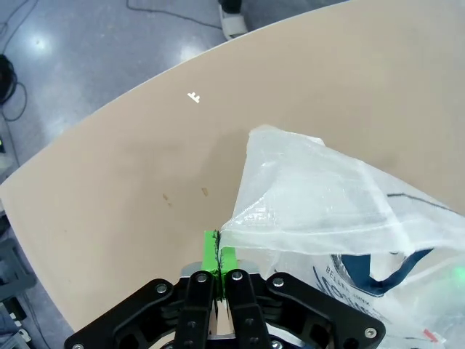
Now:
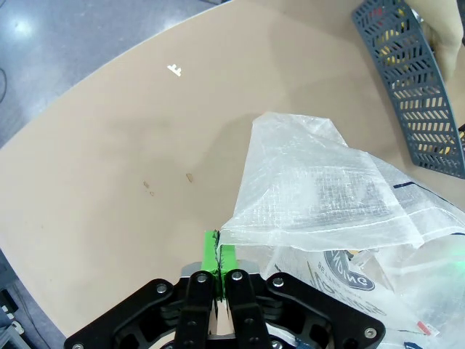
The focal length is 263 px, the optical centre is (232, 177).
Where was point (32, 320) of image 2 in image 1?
[40, 329]
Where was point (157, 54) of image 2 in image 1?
[177, 82]
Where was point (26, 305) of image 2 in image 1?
[35, 314]
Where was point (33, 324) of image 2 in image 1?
[41, 333]
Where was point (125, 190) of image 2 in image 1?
[145, 202]
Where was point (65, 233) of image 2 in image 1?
[87, 239]
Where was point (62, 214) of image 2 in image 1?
[86, 221]
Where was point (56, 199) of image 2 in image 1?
[81, 207]
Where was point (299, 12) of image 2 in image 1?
[302, 45]
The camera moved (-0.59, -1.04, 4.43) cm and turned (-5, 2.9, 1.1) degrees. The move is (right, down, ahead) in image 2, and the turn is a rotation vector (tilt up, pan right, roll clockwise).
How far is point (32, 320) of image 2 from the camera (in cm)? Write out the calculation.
Same point in image 1: (40, 329)
Lens distortion: too large to triangulate
Estimated depth ≈ 127.2 cm
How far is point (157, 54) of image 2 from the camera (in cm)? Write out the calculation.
Same point in image 1: (177, 82)
Lens distortion: too large to triangulate
Estimated depth ≈ 30.7 cm
